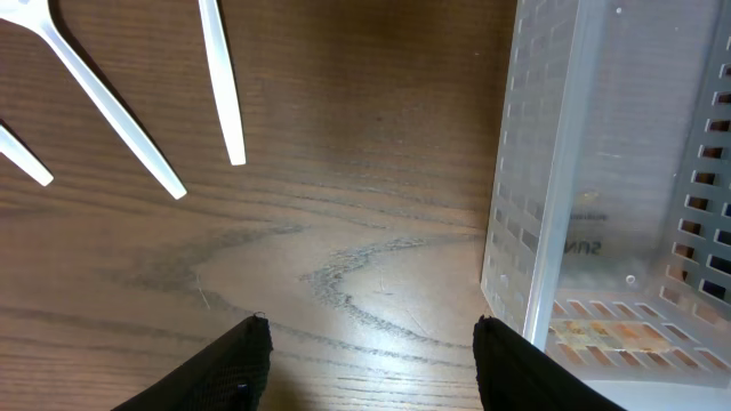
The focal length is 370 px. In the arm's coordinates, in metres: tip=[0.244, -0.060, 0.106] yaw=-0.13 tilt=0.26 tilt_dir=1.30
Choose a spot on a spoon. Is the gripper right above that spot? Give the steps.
Spoon: pixel (34, 21)
Spot straight below the gripper: (359, 224)
Error right in the image ≈ -0.160 m
Error up in the image ≈ 0.104 m
Image right, in the arm's axes = (cos(yaw), sin(yaw)) = (cos(-0.13), sin(-0.13)) = (0.992, -0.130)
Image up, in the arm's axes = (-sin(yaw), cos(yaw)) = (0.130, 0.992)
Move = error right × image right + error up × image up = -0.160 × (0.992, -0.130) + 0.104 × (0.130, 0.992) = (-0.145, 0.124) m
Target = tip + move = (0.244, -0.060) + (-0.145, 0.124) = (0.099, 0.064) m
Length of the move = √((-0.145)² + 0.124²) = 0.191 m
Lined up (within 0.02 m)? 0.191 ≥ 0.02, so no
